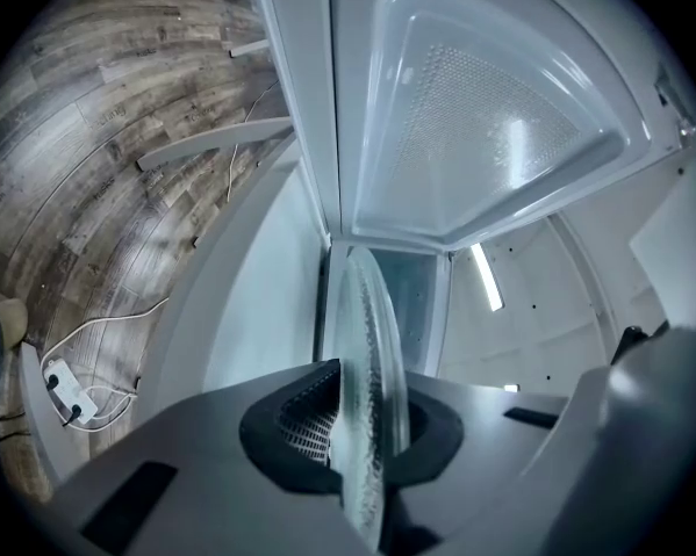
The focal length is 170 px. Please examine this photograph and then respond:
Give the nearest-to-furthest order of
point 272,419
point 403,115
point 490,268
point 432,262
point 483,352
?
point 272,419 → point 403,115 → point 432,262 → point 490,268 → point 483,352

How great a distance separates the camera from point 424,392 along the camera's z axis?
65 mm

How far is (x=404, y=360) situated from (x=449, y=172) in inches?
17.07

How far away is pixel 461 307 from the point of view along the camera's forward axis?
3.435m

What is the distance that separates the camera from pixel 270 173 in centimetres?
11.3

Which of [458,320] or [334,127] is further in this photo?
[458,320]

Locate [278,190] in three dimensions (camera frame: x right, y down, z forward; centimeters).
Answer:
(-4.5, -5.7, 10.2)

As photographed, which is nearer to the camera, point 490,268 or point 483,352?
point 490,268

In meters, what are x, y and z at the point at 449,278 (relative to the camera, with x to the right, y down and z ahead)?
(0.193, 0.001, 0.309)

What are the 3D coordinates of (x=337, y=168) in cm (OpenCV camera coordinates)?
(-0.8, -8.1, 11.6)

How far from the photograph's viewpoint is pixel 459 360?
3.232 meters

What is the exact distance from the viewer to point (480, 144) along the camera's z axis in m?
0.083

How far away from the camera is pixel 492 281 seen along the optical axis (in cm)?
205.4

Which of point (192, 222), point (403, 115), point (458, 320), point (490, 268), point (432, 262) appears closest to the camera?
point (403, 115)

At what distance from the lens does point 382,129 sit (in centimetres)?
8.6

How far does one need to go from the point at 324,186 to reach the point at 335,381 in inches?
5.89

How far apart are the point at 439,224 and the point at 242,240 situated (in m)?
0.235

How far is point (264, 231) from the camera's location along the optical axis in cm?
9.0

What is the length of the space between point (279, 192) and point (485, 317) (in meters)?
3.762

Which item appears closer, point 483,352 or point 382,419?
point 382,419

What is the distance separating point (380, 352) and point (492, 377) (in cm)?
370.9

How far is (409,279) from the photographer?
49.1 cm

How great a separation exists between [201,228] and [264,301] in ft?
3.107
